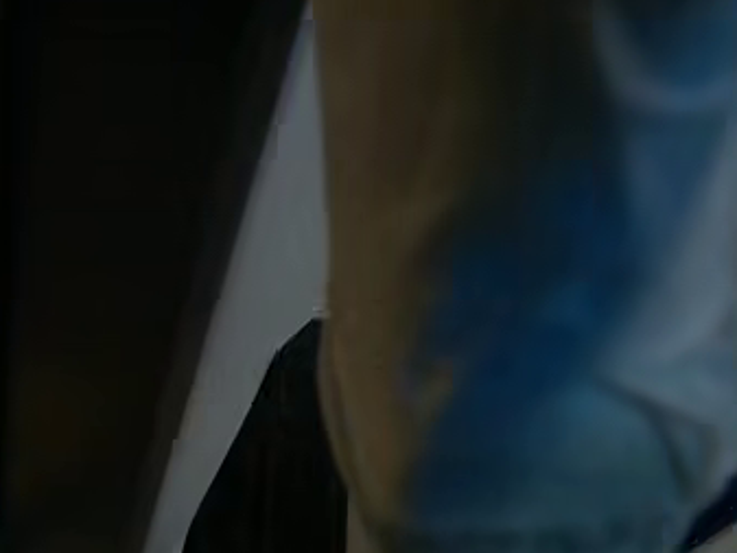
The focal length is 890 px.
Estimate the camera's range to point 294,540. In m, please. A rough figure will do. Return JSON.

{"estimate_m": 0.07}

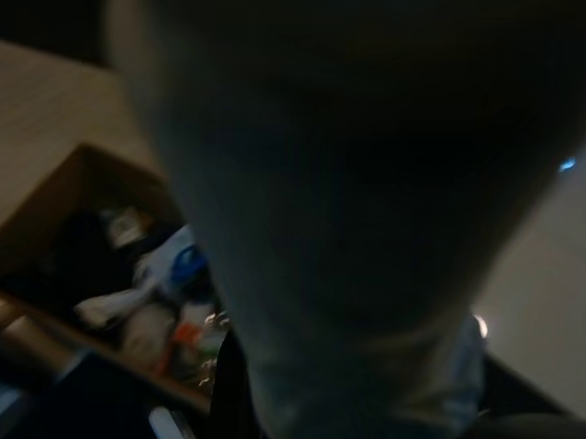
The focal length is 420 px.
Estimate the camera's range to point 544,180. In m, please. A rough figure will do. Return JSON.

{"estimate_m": 0.05}

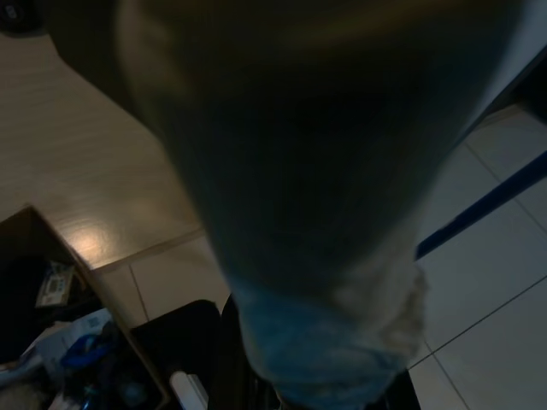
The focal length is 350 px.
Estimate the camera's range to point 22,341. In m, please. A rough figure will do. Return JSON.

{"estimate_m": 0.60}

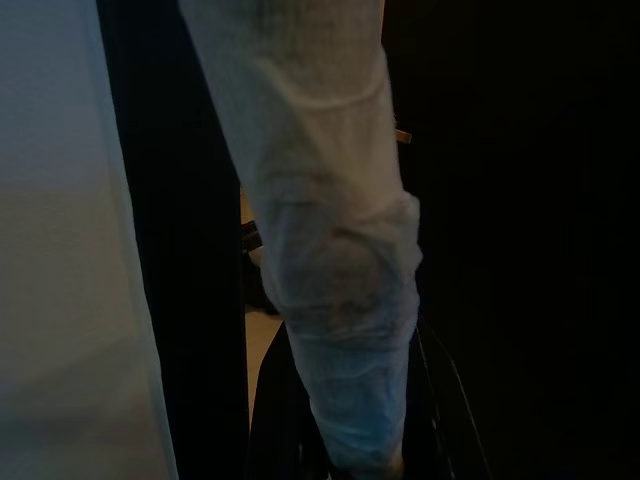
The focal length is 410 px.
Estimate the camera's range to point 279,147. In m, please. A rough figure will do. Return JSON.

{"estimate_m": 0.07}

